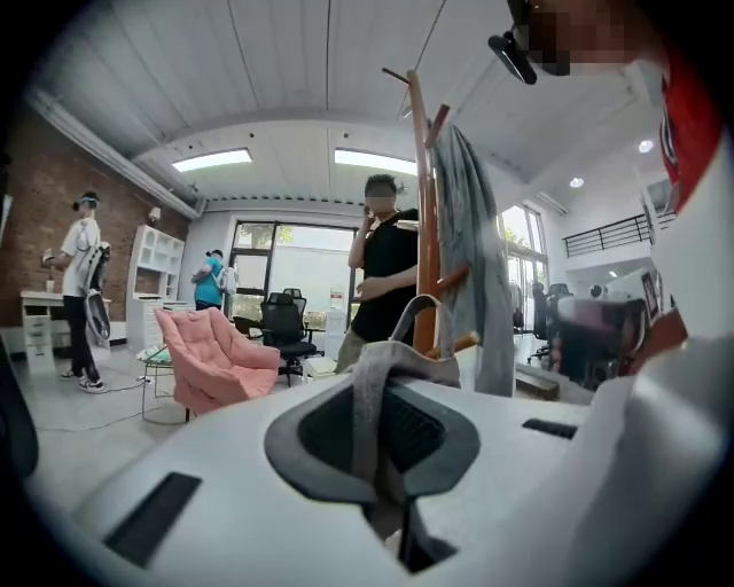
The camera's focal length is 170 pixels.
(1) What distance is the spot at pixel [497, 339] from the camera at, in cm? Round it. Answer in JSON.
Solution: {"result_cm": 24}
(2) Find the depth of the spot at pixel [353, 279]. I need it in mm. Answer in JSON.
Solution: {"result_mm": 3516}
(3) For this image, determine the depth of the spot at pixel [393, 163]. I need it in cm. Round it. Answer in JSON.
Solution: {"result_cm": 165}
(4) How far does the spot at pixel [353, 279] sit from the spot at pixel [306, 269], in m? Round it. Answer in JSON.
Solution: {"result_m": 0.97}
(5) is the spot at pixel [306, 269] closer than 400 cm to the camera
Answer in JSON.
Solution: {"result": true}
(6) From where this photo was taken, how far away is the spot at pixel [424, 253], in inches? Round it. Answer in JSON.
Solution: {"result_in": 10}
